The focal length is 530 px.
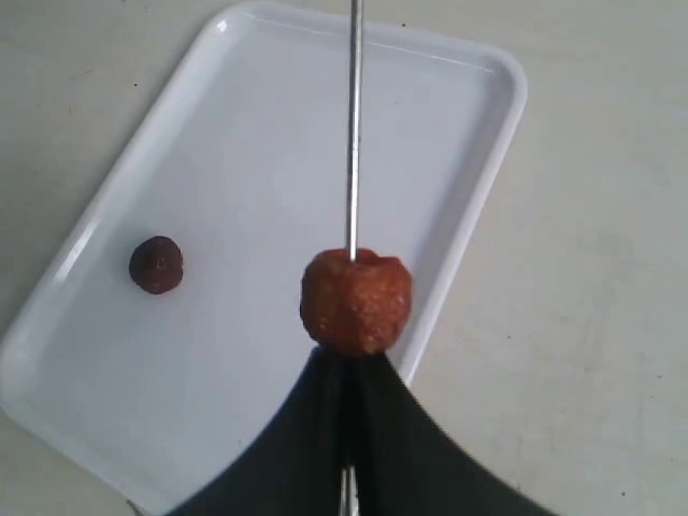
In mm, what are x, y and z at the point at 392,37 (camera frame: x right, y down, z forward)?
(28, -110, 293)

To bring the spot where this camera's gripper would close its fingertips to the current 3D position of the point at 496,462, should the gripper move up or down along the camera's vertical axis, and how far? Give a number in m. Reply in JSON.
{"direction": "down", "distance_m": 0.053}

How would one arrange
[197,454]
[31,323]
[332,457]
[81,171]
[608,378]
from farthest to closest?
[81,171] → [31,323] → [197,454] → [608,378] → [332,457]

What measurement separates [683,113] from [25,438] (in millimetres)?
342

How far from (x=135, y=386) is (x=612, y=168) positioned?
0.790 ft

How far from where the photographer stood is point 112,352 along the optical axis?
0.853 ft

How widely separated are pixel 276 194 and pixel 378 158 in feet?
0.18

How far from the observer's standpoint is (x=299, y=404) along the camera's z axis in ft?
0.29

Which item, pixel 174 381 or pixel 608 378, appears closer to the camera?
pixel 608 378

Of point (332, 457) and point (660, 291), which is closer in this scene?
point (332, 457)

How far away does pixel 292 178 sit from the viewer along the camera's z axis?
27.5 centimetres

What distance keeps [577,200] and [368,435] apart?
192mm

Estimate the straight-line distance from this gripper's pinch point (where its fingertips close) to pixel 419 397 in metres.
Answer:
0.11

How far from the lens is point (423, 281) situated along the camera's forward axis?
0.777 feet

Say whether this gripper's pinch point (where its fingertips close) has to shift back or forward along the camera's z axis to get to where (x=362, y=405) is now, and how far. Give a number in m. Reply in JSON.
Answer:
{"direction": "back", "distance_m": 0.029}

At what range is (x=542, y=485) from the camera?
7.89 inches

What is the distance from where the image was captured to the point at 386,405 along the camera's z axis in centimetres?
8.9

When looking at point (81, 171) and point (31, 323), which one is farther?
point (81, 171)

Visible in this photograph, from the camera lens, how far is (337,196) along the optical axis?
0.27m

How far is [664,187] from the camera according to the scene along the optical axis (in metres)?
0.23

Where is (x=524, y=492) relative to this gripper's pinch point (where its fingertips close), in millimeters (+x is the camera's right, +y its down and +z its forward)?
(67, 62, 81)

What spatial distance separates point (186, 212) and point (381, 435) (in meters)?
0.22

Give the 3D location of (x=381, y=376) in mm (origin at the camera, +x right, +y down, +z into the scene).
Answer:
(7, 26, 99)

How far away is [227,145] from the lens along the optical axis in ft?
0.96

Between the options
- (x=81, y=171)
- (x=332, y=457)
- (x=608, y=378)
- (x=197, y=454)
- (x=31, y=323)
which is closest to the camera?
(x=332, y=457)

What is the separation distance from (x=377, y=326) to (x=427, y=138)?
0.604ft

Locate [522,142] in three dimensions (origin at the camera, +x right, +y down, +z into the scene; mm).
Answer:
(86, -46, 255)
